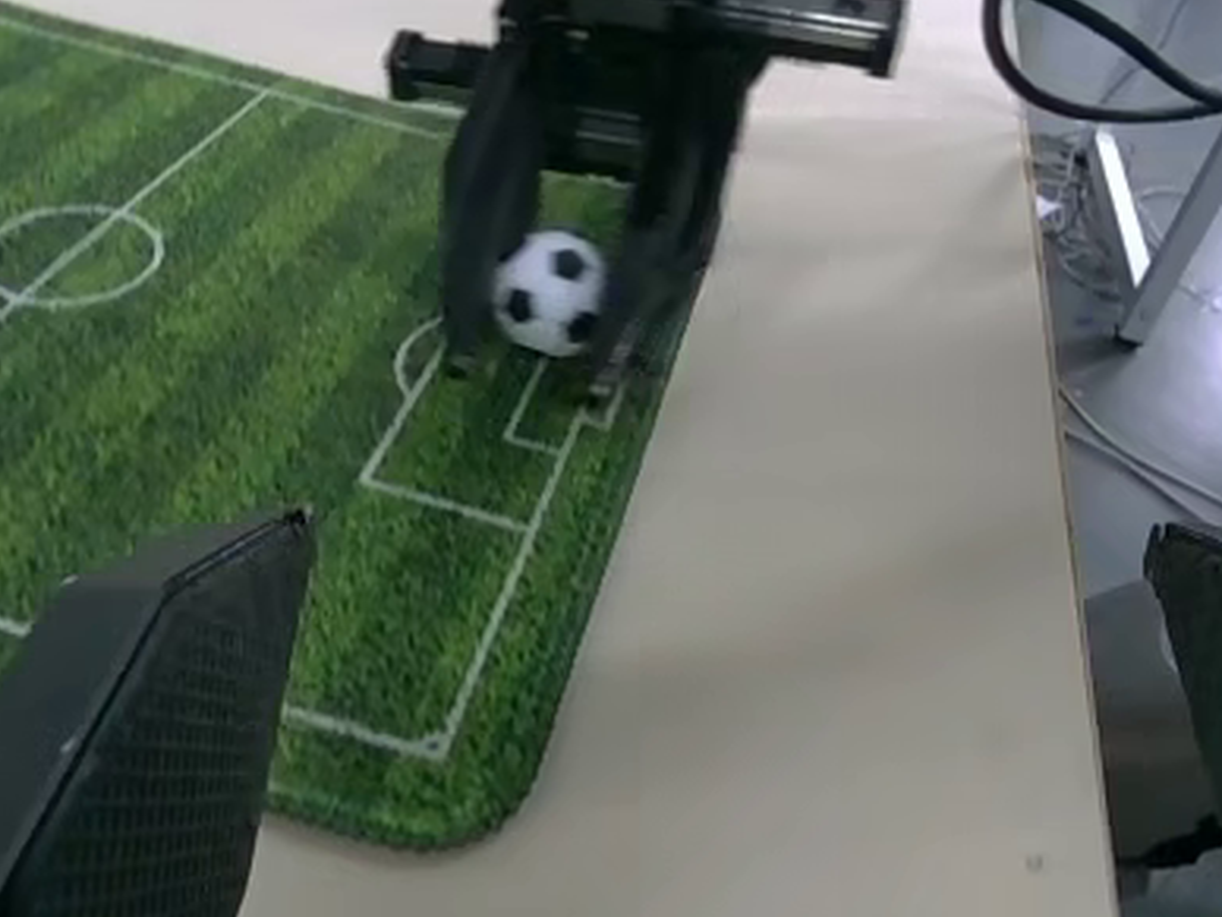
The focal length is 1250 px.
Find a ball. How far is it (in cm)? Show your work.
Pixel: (549, 291)
Opposite edges: (532, 350), (562, 231)
Span in pixels = √((562 − 532)² + (350 − 231)²) = 123 px
True span ≈ 2.1 cm
Depth = focal length × true span / span in pixels = 1250 × 2.1 / 123 = 21.3 cm
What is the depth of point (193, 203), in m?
0.25
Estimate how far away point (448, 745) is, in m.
0.16
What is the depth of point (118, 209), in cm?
24.5
